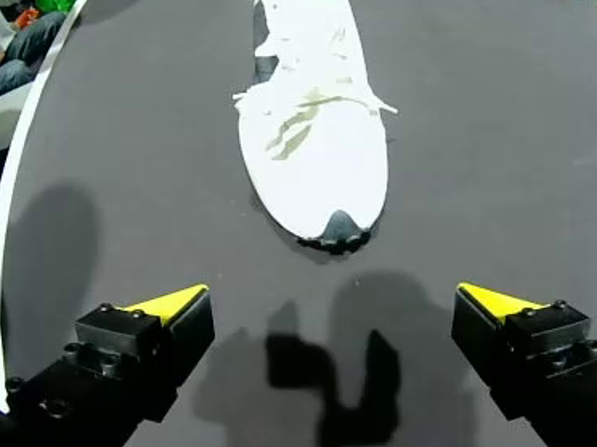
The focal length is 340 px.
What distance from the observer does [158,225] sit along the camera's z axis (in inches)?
10.34

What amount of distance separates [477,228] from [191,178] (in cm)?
23.7

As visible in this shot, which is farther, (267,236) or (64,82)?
(64,82)

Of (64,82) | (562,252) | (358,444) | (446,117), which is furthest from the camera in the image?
(64,82)

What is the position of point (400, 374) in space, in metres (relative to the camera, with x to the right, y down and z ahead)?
(0.067, 0.107, 0.213)

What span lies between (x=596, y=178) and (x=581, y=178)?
23 mm

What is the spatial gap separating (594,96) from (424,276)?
336mm

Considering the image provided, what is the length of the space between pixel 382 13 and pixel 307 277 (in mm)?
314

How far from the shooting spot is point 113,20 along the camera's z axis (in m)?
0.37

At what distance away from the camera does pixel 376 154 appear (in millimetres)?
204

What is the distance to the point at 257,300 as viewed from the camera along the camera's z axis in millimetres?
239

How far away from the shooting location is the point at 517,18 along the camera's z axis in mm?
331

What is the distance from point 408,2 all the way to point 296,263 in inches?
13.71

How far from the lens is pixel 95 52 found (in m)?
0.35

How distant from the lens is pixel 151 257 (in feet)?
0.83

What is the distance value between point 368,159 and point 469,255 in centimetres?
11.6

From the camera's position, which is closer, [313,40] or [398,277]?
[313,40]

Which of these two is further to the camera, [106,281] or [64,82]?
[64,82]

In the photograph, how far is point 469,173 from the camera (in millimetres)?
260

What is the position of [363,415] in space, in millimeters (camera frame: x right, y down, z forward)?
(41, 135, 205)

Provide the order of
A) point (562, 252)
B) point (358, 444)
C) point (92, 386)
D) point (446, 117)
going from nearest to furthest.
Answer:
point (92, 386)
point (358, 444)
point (562, 252)
point (446, 117)

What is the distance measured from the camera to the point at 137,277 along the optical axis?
24.8cm

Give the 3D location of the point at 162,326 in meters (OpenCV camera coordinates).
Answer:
(-0.038, 0.030, 0.088)
